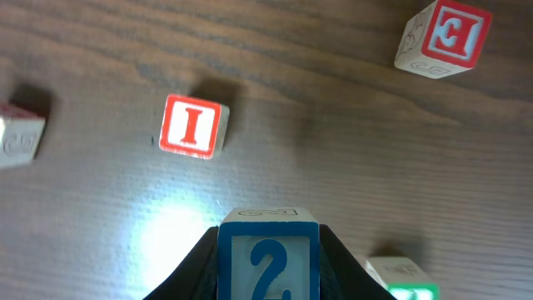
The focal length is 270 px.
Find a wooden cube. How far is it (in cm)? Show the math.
Location: (195, 119)
Edges: (188, 155), (199, 99)
Size in the image = √((199 − 188)² + (155 − 99)²) = 57 px
Real size ≈ 3.1 cm
Depth = focal length × real size / size in the image = 270 × 3.1 / 57 = 14.7 cm
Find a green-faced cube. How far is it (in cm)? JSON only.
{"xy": [396, 273], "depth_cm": 16.0}
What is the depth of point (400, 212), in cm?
17.8
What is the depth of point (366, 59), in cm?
17.0
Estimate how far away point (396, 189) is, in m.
0.177
